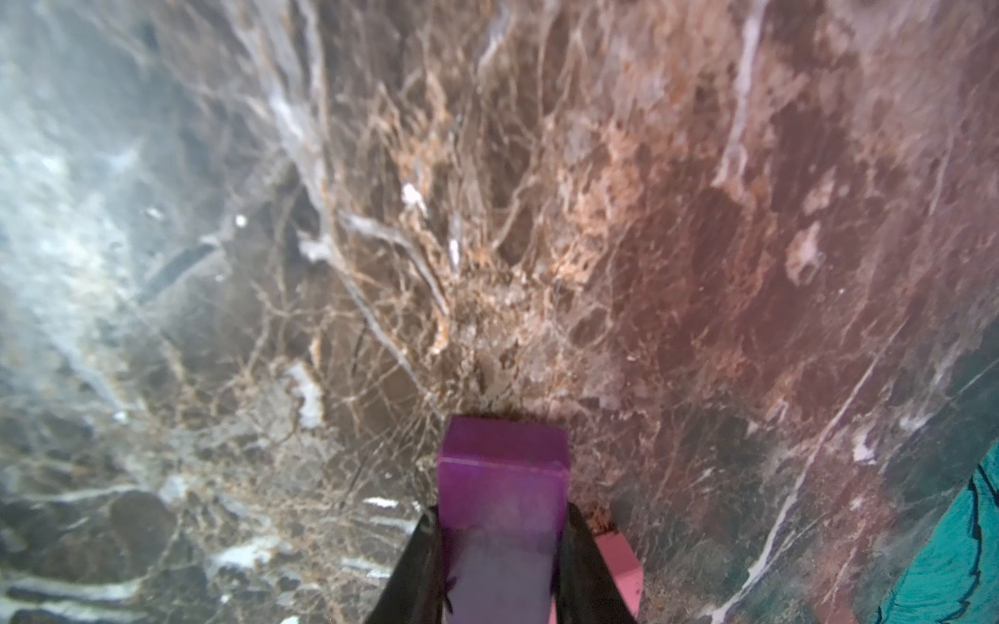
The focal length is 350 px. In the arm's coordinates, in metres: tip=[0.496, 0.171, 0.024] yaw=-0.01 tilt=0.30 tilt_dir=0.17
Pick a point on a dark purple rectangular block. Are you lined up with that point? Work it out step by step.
Dark purple rectangular block: at (502, 470)
Spot straight below the gripper: (497, 520)
Offset right in the picture ≈ -0.002 m
Offset up in the picture ≈ 0.027 m
Picture right, in the arm's axes = (cos(yaw), sin(yaw)) = (cos(-0.01), sin(-0.01)) = (1.000, -0.010)
Picture up, in the arm's axes = (-sin(yaw), cos(yaw)) = (0.010, 1.000)
Move = offset right × picture right + offset up × picture up = -0.002 × (1.000, -0.010) + 0.027 × (0.010, 1.000) = (-0.002, 0.027) m
Target = tip + move = (0.496, 0.171) + (-0.002, 0.027) = (0.494, 0.198) m
Length of the move = √((-0.002)² + 0.027²) = 0.027 m
Lined up (within 0.02 m)? 0.027 ≥ 0.02, so no
